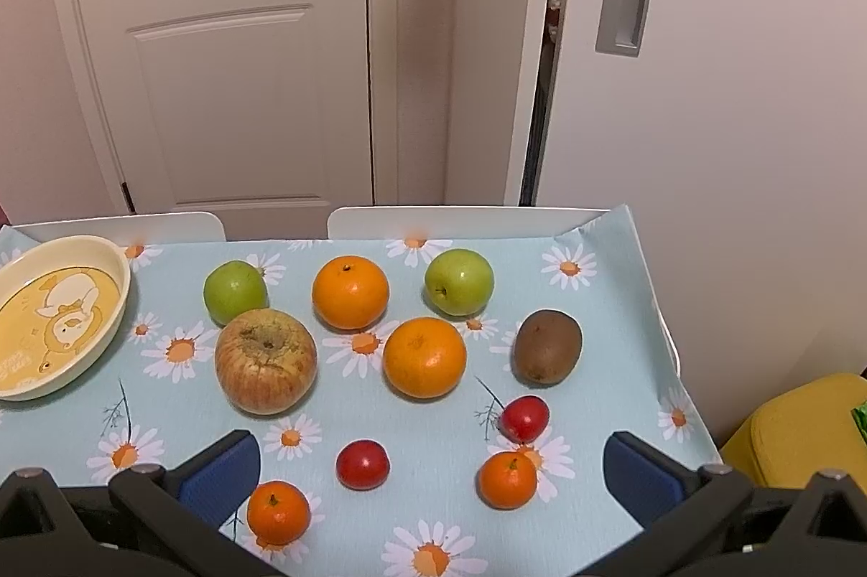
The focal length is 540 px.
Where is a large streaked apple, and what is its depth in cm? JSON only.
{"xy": [266, 360], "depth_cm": 33.1}
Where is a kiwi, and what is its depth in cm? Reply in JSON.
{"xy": [547, 337], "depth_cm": 38.2}
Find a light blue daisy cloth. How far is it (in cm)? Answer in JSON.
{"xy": [437, 557], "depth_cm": 30.1}
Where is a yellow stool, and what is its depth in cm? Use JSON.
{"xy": [832, 456], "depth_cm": 68.2}
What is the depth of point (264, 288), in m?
0.422
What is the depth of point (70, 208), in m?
1.205
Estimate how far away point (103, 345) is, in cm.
37.8
